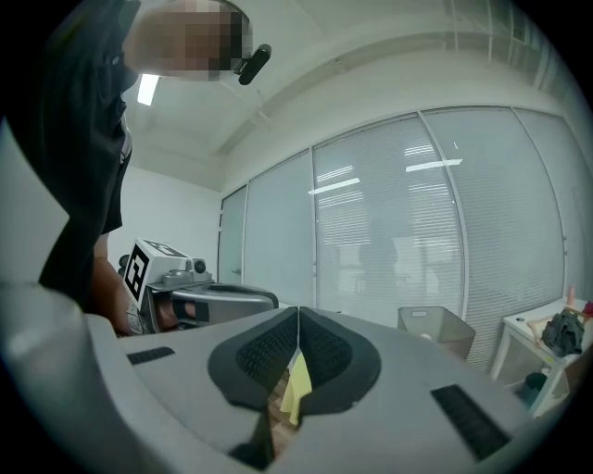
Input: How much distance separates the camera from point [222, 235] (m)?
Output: 2.37 m.
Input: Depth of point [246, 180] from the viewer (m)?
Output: 2.02 m.
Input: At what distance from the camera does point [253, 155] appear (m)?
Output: 1.99 m.
